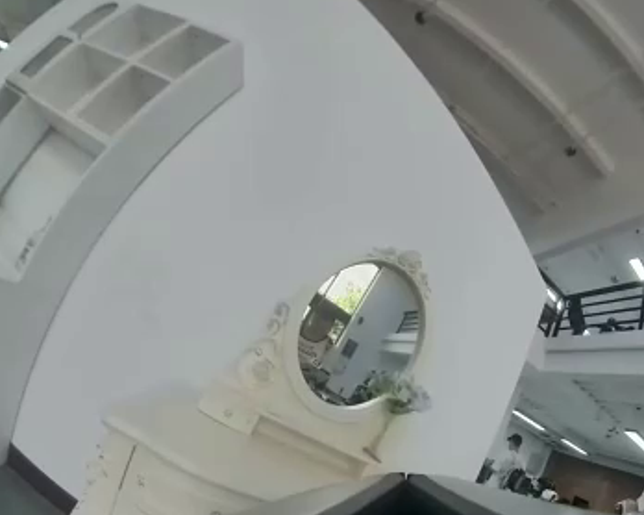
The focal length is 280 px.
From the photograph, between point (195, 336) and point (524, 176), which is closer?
point (195, 336)

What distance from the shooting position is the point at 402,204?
1.228m

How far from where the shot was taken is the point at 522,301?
3.899 ft

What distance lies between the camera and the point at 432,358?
99.0 cm

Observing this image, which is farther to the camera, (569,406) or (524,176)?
(524,176)

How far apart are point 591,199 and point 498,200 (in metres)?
4.227

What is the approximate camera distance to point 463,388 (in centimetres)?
98.2

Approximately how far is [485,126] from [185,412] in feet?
19.004

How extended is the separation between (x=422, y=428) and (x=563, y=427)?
538.1 centimetres

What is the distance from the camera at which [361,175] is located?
1.248m

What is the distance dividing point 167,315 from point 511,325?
1.488 meters

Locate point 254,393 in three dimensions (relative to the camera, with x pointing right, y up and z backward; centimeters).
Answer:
(-24.0, -42.8, -86.5)

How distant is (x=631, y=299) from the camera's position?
6.542ft

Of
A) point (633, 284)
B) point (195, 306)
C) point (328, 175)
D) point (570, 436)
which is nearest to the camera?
point (195, 306)

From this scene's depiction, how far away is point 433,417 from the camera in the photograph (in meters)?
0.921

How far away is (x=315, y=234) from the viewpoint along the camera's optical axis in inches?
44.75

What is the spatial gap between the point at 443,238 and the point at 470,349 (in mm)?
521

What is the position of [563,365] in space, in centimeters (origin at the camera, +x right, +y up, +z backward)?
(290.2, -118.0, -238.5)

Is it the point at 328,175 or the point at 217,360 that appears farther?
the point at 328,175

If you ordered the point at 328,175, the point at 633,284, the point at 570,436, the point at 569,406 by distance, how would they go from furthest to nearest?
the point at 570,436, the point at 569,406, the point at 633,284, the point at 328,175

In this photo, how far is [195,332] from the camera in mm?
982

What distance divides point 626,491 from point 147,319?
747.9 cm

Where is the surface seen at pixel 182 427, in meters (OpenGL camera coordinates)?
(-0.432, -0.450, -0.710)
